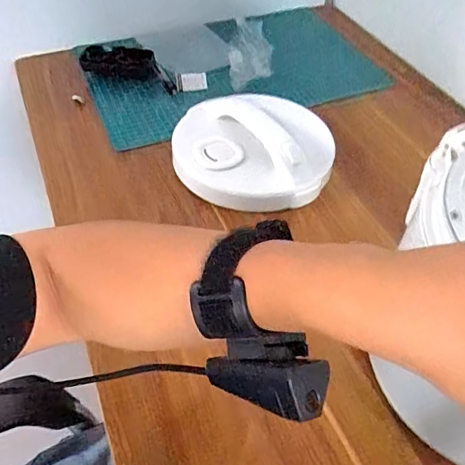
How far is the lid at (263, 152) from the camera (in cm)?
56.6
